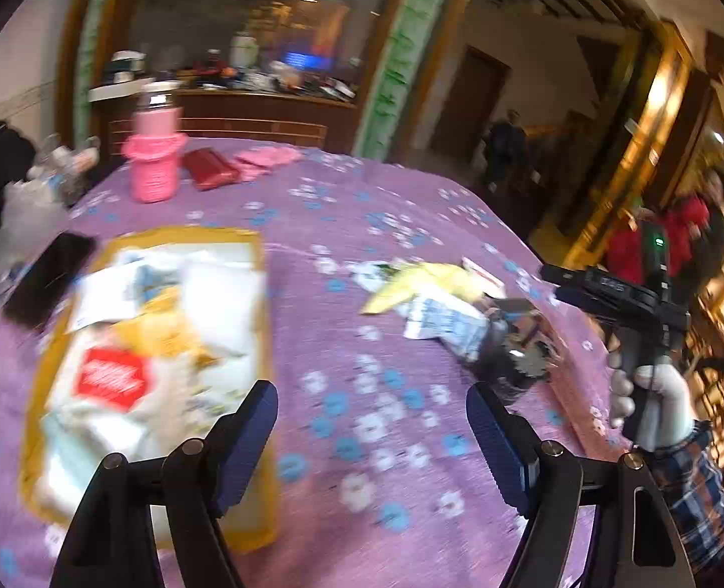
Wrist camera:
Kindly provide the distance between pixel (379, 478) and pixel (560, 259). I need it in millimetres. Tell me briefly. Pixel (379, 478) and pixel (560, 259) sit about 2295 millimeters from each other.
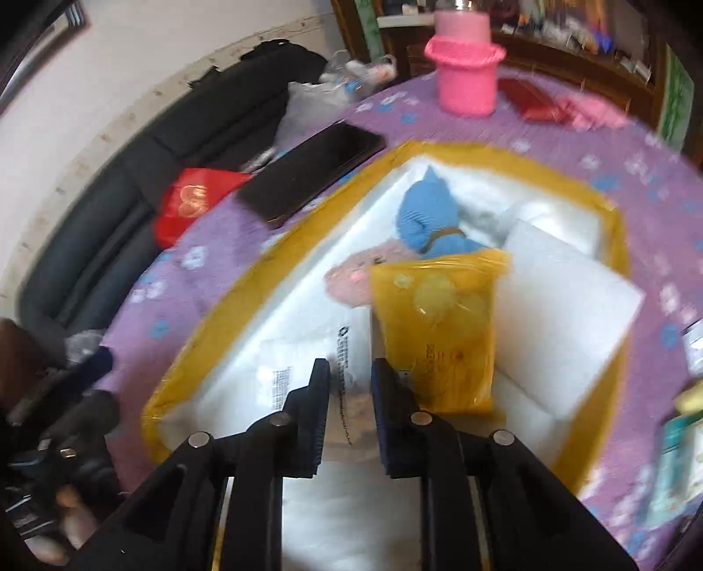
Kindly provide the distance between pixel (289, 316) and pixel (238, 98). I need it in millimetres. Tell me briefly. Pixel (289, 316) and pixel (238, 98) sit about 1106 millimeters from each other.
